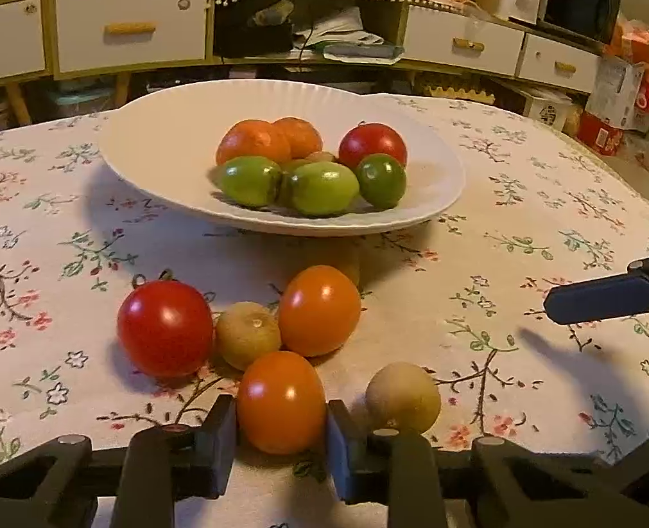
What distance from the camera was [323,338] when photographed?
0.18m

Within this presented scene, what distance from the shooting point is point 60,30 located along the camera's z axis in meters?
0.88

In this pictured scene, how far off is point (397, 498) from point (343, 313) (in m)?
0.11

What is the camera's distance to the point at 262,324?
0.17 metres

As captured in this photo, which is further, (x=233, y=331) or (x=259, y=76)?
(x=259, y=76)

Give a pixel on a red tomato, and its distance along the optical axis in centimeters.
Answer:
(164, 327), 16.0 centimeters

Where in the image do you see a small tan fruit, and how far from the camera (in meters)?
(248, 336), 0.171 meters

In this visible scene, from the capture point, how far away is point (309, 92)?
13.81 inches

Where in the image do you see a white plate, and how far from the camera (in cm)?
(166, 149), 27.0 cm

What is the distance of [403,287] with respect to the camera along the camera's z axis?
231 mm

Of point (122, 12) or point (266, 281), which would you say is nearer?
point (266, 281)

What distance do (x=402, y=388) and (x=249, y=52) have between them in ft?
3.70

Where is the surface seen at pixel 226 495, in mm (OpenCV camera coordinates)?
(-30, 74, 138)

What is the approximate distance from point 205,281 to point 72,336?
0.07 metres

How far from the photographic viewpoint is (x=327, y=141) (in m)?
0.33

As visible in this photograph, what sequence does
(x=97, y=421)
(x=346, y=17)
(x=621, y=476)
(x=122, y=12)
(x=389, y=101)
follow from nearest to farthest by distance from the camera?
1. (x=621, y=476)
2. (x=97, y=421)
3. (x=389, y=101)
4. (x=122, y=12)
5. (x=346, y=17)

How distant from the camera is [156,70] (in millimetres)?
1073

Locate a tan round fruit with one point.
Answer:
(402, 397)

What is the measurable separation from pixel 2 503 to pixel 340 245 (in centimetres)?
17.8

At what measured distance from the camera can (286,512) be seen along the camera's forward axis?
0.14 metres

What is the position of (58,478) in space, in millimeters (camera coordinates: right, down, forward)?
(-46, 37, 68)
